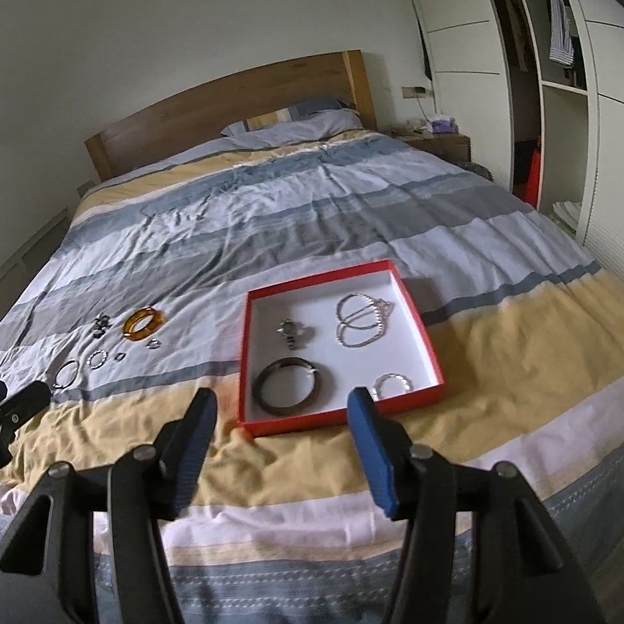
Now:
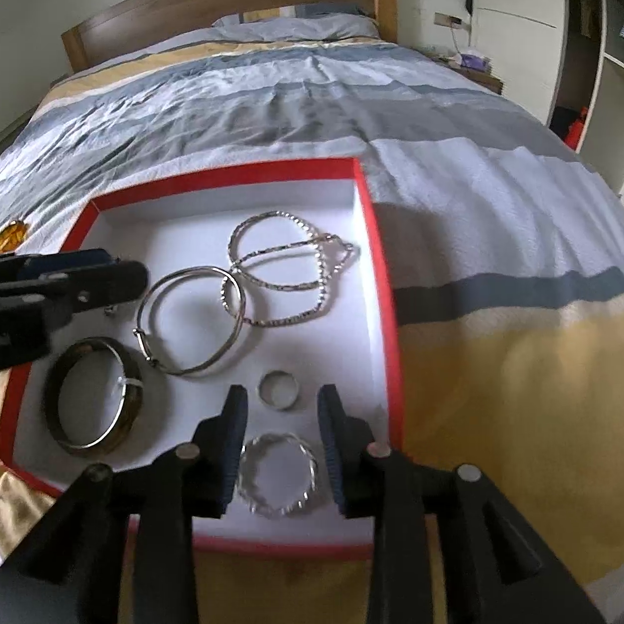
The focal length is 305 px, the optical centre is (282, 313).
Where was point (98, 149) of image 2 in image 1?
[192, 256]
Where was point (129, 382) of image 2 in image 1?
[315, 371]
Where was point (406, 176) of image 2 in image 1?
[412, 261]
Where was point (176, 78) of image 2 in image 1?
[217, 192]
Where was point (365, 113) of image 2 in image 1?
[379, 222]
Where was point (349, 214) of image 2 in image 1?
[388, 287]
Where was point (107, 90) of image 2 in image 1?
[147, 200]
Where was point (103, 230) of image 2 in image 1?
[256, 310]
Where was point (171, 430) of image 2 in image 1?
[340, 387]
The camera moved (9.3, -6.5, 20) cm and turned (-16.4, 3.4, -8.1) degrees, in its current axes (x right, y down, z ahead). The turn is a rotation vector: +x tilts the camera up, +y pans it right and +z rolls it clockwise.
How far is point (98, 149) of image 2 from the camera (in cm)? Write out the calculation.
Match in image 1: (192, 256)
Lens distortion: too large to triangulate
Depth by eye ≈ 36.9 cm
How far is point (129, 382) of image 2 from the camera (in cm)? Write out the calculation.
Match in image 1: (315, 371)
Lens distortion: too large to triangulate
Depth by eye ≈ 14.3 cm
